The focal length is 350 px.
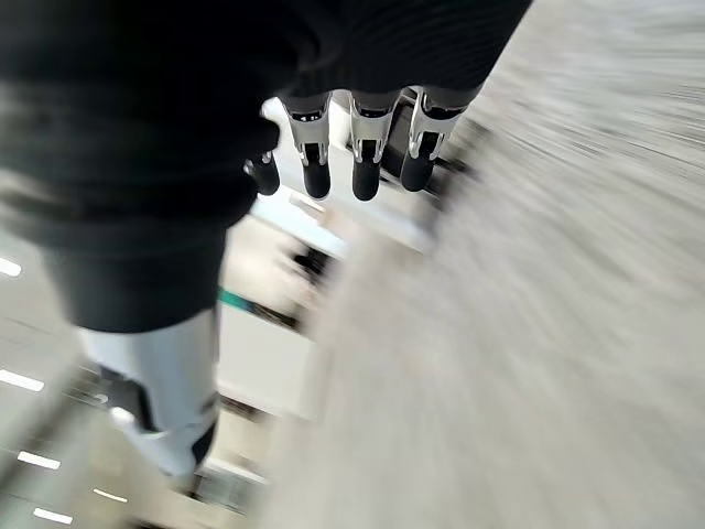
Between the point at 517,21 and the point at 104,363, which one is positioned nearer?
the point at 517,21

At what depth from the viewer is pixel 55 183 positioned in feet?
0.235

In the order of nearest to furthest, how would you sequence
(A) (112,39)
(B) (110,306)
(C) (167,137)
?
(A) (112,39)
(C) (167,137)
(B) (110,306)

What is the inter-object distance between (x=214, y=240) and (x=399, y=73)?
5.8 cm

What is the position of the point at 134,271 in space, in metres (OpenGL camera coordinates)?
(-0.050, 0.002, -0.087)

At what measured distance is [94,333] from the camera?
98mm

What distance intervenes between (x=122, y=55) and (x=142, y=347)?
0.076 meters

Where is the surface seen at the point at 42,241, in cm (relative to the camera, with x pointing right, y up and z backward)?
(-6.6, 0.9, -7.9)

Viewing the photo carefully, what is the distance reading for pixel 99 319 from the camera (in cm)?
9.4

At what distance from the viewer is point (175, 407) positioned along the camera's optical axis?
4.73 inches

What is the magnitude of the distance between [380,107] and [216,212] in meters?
0.050

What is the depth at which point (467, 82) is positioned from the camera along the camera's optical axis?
0.223 feet

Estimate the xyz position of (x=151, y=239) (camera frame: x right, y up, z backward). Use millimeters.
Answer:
(-43, 10, -82)

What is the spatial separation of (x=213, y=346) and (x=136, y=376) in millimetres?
24

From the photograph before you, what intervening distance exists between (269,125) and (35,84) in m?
0.044

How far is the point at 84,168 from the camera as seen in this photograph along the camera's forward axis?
0.070m

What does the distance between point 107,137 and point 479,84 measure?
75mm

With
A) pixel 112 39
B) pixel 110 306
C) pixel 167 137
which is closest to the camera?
pixel 112 39

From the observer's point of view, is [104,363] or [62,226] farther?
[104,363]

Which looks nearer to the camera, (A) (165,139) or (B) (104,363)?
(A) (165,139)

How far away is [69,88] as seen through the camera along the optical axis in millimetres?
62

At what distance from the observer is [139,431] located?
12.2 centimetres

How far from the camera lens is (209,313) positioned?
0.109m
